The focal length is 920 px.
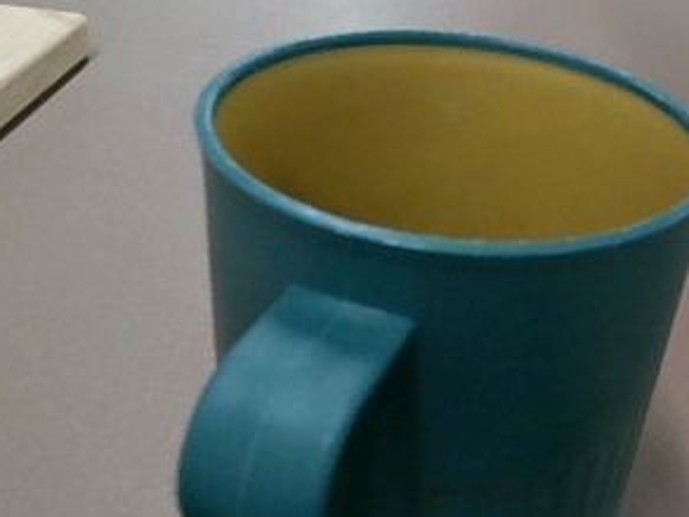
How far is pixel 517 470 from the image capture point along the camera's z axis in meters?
0.133

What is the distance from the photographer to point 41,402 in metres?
0.227

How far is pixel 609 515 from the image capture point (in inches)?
6.36

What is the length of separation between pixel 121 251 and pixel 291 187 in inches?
4.98

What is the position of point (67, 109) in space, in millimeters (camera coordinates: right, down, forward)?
(-102, -56, 363)

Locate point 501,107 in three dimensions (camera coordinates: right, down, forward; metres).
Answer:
(0.031, -0.030, 0.177)

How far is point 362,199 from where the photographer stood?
181 mm

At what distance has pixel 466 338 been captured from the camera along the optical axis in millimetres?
117

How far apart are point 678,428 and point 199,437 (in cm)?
15.3

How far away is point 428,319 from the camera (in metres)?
0.116

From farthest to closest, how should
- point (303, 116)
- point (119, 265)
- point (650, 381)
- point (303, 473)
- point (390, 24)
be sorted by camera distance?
point (390, 24) > point (119, 265) > point (303, 116) > point (650, 381) > point (303, 473)

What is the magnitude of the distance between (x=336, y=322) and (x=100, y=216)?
0.198 metres

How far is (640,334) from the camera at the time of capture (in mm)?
131

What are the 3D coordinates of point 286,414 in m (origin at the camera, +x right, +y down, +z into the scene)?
(-0.006, 0.017, 0.106)

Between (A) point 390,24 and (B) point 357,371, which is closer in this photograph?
(B) point 357,371

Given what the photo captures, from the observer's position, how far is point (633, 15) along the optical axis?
527 millimetres

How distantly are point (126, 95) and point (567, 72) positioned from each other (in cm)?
24.5

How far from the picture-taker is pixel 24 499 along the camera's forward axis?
7.94 inches

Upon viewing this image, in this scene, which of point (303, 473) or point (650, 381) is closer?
point (303, 473)

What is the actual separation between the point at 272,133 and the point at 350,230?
52 mm

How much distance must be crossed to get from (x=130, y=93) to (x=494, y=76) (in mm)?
236

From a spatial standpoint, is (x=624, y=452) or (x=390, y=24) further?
(x=390, y=24)

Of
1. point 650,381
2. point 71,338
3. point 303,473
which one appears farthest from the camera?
point 71,338
